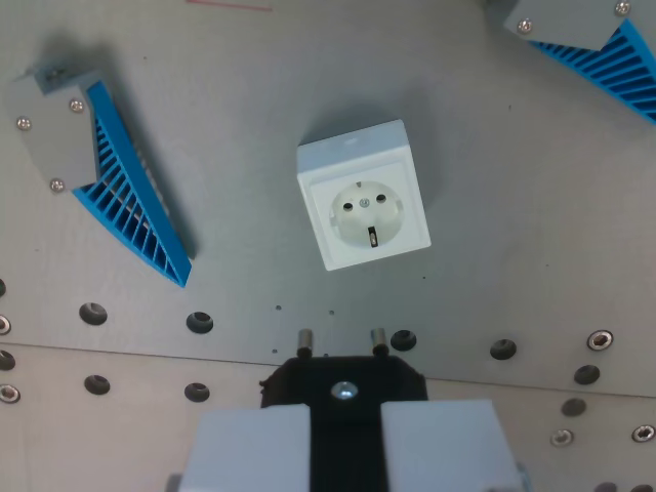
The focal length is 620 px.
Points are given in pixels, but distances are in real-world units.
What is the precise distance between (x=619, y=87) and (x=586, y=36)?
0.04 meters

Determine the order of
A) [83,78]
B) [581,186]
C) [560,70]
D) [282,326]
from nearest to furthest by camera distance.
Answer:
[83,78], [560,70], [581,186], [282,326]

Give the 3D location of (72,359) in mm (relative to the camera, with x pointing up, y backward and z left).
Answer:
(-76, -437, 181)

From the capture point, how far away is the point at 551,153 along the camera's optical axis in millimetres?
368

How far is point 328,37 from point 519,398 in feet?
0.94

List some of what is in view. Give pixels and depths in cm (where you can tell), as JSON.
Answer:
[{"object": "black plug", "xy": [343, 379]}, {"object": "white socket", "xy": [363, 194], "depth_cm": 34.1}]

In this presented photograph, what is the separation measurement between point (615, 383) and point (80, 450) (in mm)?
400

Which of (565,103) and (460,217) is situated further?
(460,217)

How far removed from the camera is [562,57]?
1.029 ft

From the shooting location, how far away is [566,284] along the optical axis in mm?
410

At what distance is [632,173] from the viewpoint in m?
0.37

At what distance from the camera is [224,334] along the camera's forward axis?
0.43 m

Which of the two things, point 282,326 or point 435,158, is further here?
point 282,326

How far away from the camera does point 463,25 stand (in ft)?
1.10

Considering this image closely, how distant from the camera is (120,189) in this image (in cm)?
34.7

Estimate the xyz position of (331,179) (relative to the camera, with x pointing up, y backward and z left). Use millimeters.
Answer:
(37, -321, 0)

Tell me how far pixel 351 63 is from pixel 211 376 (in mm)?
238

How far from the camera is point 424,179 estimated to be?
375 millimetres
